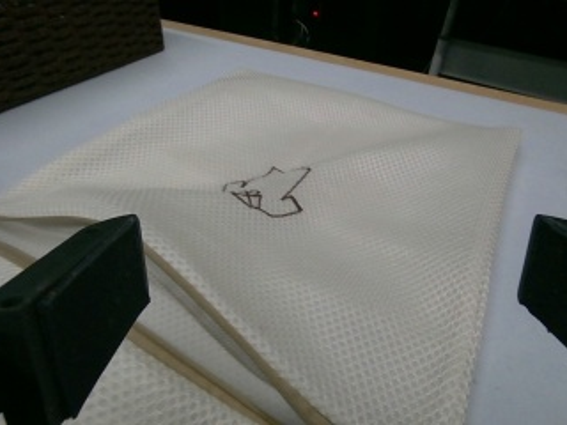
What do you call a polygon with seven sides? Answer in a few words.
A heptagon
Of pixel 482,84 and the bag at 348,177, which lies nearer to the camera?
The bag at 348,177
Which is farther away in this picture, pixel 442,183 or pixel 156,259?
Pixel 442,183
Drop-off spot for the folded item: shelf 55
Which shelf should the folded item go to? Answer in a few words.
Shelf 55
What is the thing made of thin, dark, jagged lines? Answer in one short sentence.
It looks like a rough outline drawn by hand.
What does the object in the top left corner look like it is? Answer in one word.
Basket
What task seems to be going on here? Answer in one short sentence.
A gripper seems to be getting ready to handle a pale mesh bag or cloth.
